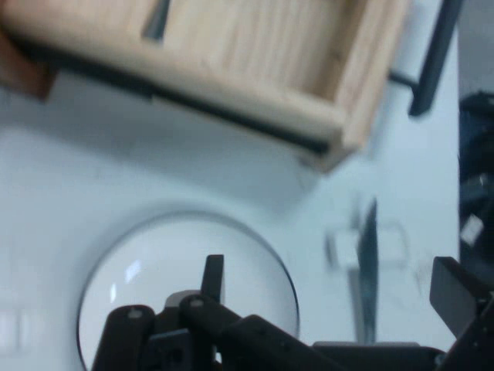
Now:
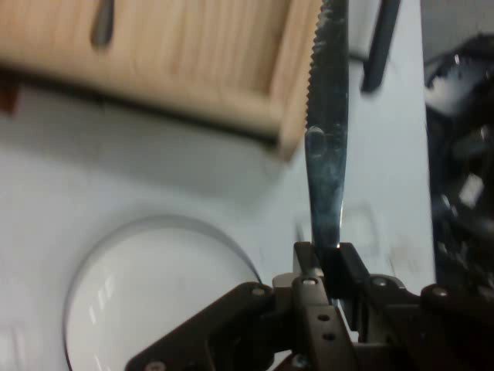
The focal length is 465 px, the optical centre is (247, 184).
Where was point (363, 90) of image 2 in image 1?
[410, 113]
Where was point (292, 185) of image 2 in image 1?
[324, 201]
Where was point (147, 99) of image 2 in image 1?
[205, 92]
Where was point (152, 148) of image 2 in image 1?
[186, 150]
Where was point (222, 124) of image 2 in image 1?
[276, 126]
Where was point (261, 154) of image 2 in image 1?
[296, 167]
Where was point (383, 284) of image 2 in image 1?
on the gripper
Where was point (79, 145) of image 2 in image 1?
[111, 139]
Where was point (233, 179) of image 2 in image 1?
[266, 189]
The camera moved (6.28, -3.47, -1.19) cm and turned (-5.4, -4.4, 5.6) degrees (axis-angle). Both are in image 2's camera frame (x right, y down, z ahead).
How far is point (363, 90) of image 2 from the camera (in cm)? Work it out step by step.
In image 1: (410, 113)
Lens distortion: small
Corrected for the turn = (410, 113) rotated by (5.4, 4.4, -5.6) degrees = (445, 46)
Disparity in x = 445 - 363 = 82 px
Pixels from centre = 445 - 247 = 198 px
Depth = (focal length * move right - pixels from centre * move ahead) / disparity = (465 * 6.28 - 198 * (-1.19)) / 82 = (2920.2 - (-235.62)) / 82 = 3155.82 / 82 = 38.5 cm
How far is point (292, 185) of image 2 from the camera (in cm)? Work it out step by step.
In image 1: (324, 201)
Lens distortion: small
Corrected for the turn = (324, 201) rotated by (5.4, 4.4, -5.6) degrees = (361, 148)
Disparity in x = 361 - 292 = 69 px
Pixels from centre = 361 - 247 = 114 px
Depth = (focal length * move right - pixels from centre * move ahead) / disparity = (465 * 6.28 - 114 * (-1.19)) / 69 = (2920.2 - (-135.66)) / 69 = 3055.86 / 69 = 44.3 cm
